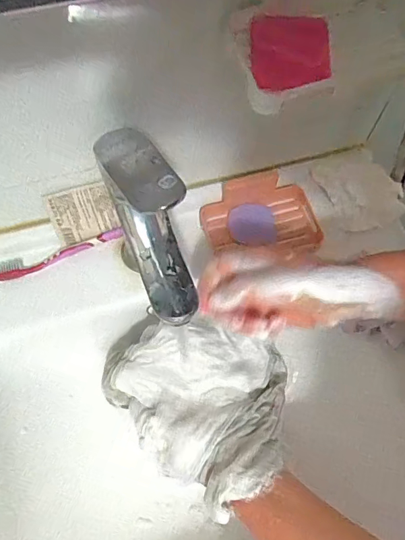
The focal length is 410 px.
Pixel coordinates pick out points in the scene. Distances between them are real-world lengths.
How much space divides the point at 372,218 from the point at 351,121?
109 millimetres

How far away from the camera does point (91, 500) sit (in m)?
0.44

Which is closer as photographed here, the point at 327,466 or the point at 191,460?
the point at 191,460

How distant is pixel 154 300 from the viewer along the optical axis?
1.077 ft

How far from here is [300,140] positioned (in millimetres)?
496

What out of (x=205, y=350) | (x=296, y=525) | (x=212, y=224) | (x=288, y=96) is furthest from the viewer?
(x=212, y=224)

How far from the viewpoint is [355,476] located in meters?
0.43

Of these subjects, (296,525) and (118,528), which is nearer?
(296,525)

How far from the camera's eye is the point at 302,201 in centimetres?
49.0

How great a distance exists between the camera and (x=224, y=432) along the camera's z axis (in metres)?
0.38

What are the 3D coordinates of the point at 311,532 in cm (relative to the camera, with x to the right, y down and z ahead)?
(8.5, 20.4, 31.3)

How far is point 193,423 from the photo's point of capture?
0.39 metres

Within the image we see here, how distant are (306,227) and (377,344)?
0.496ft

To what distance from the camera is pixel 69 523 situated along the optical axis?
41.1 centimetres

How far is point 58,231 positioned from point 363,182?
1.145ft

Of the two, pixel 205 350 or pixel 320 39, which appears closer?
pixel 320 39

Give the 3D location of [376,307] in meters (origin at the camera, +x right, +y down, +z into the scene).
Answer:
(0.135, 0.029, 0.325)

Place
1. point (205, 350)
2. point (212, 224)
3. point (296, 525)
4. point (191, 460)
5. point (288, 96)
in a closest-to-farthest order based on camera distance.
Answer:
point (288, 96)
point (296, 525)
point (191, 460)
point (205, 350)
point (212, 224)

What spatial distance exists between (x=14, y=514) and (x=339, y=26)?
1.755 feet

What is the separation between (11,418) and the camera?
431 millimetres

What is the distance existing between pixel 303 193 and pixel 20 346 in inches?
14.41

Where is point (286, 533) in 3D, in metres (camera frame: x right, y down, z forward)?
(0.066, 0.207, 0.315)

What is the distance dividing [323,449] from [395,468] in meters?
0.07
